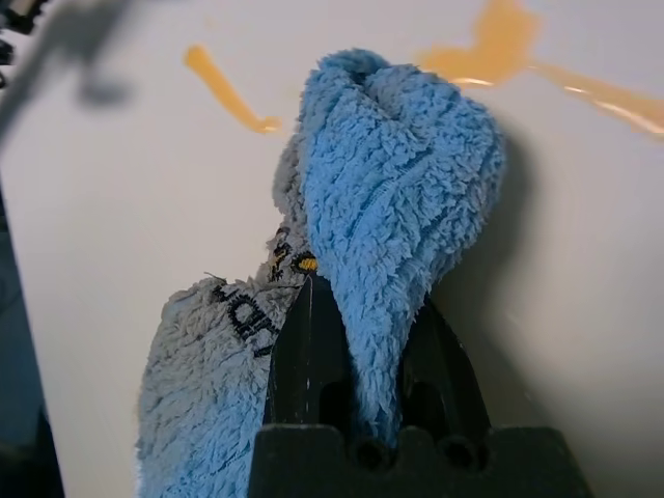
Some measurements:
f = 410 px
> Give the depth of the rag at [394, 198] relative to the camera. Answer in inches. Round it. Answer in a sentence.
In this image, the depth of the rag at [394, 198] is roughly 4 inches.
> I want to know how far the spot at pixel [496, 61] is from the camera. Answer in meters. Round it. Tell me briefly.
The spot at pixel [496, 61] sits 0.13 meters from the camera.
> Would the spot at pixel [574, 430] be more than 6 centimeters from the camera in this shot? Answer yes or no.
yes
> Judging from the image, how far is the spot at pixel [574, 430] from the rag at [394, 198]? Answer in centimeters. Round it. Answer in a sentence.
The segment joining the spot at pixel [574, 430] and the rag at [394, 198] has a length of 7 centimeters.
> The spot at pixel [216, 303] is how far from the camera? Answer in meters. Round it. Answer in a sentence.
Relative to the camera, the spot at pixel [216, 303] sits at a depth of 0.12 meters.
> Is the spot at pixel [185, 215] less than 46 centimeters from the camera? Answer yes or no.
yes
